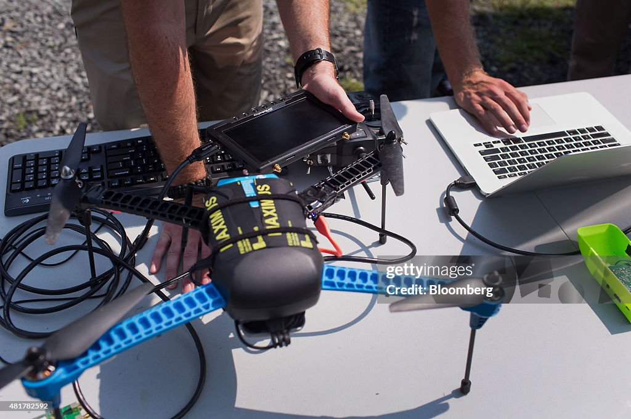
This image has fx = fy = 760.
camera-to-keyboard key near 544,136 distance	1.37 meters
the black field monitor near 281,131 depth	1.16 meters
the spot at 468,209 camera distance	1.28 meters
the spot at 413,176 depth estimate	1.34 meters
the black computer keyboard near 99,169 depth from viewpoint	1.32 meters
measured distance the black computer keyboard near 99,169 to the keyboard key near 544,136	0.79 meters
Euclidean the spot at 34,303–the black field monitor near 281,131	0.45 meters
